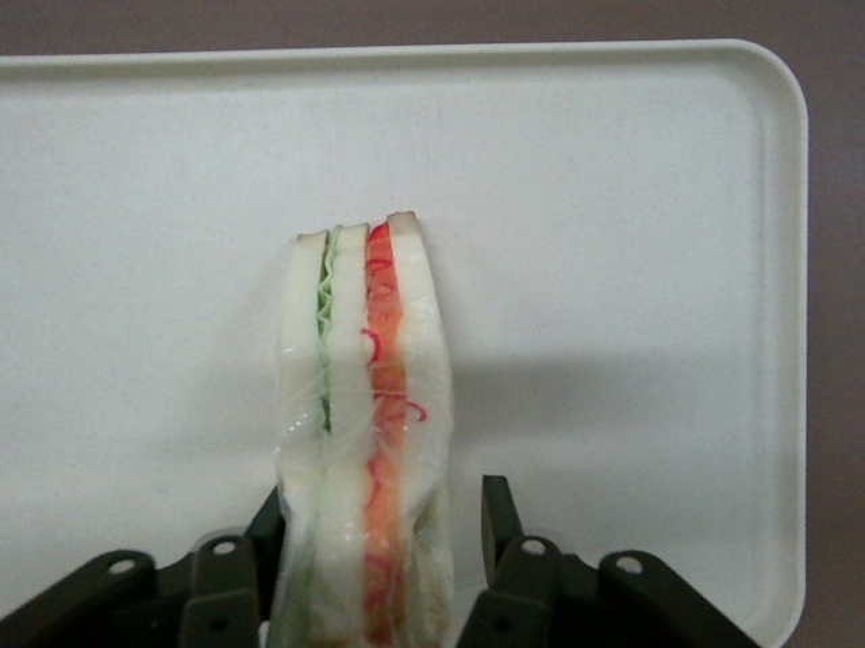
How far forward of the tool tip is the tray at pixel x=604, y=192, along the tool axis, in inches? approx. 2.6 inches
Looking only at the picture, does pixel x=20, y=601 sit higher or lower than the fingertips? lower
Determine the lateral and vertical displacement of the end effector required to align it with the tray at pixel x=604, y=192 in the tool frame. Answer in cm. right 8.1 centimetres / up 9.9 centimetres
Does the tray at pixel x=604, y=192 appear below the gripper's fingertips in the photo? no
